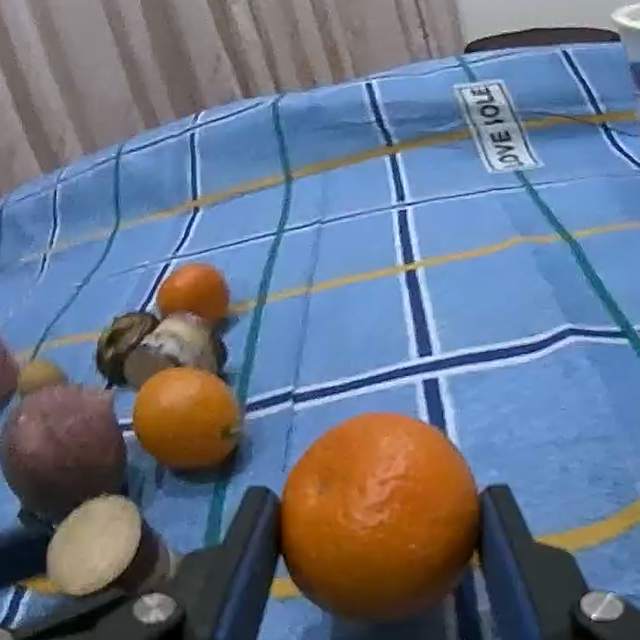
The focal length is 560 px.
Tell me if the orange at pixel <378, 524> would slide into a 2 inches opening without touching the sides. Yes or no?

yes

